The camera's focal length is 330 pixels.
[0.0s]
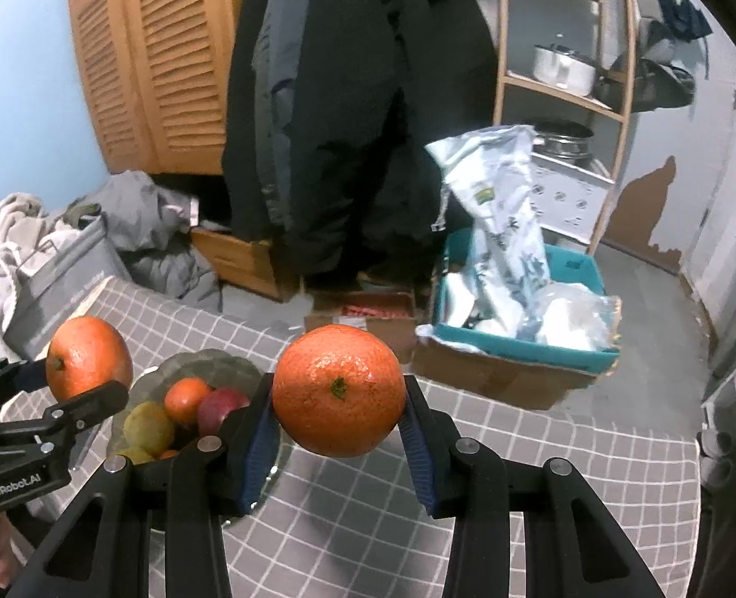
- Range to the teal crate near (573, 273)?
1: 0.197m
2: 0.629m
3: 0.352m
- 2
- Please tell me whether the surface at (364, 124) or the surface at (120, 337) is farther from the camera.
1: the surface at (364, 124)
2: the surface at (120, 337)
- 1
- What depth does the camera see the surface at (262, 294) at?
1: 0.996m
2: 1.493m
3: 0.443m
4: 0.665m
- 1
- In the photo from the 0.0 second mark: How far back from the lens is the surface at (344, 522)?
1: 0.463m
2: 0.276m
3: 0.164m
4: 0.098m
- 2
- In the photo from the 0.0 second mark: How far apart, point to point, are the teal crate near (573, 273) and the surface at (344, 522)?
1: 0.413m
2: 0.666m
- 2
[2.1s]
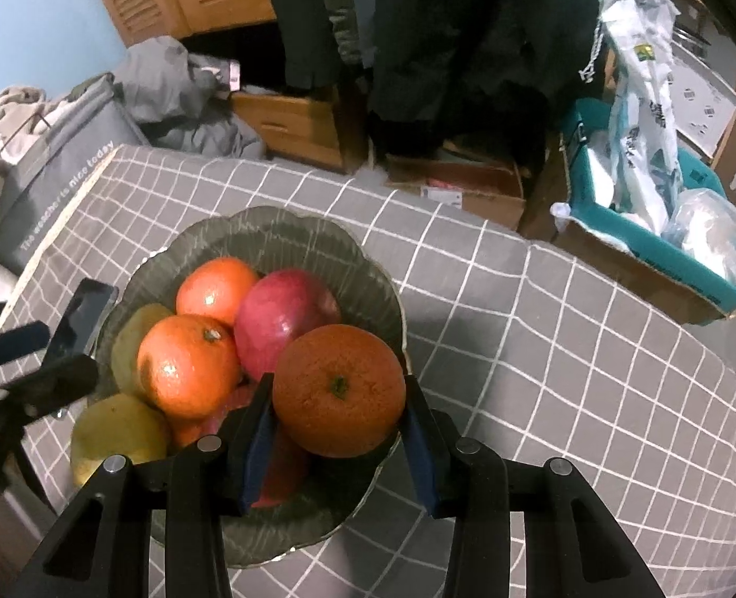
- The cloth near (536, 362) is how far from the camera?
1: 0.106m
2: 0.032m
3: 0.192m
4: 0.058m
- 3
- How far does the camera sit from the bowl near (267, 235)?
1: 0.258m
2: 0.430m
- 1
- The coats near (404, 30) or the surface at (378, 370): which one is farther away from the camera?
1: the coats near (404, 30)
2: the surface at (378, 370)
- 1
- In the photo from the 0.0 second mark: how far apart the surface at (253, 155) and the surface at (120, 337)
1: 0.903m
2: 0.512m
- 2
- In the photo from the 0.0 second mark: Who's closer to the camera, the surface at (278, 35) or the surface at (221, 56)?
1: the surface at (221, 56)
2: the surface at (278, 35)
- 2
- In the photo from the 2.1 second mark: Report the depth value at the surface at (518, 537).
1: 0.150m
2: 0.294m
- 1
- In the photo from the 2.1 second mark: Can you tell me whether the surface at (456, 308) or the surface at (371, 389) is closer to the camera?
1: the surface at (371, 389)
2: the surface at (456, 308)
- 1
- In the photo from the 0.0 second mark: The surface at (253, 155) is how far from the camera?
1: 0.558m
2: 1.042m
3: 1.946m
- 1
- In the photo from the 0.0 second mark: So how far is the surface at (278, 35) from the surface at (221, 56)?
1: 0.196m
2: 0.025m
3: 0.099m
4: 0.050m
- 1
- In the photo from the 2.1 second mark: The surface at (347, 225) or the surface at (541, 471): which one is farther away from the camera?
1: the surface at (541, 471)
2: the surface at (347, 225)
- 2
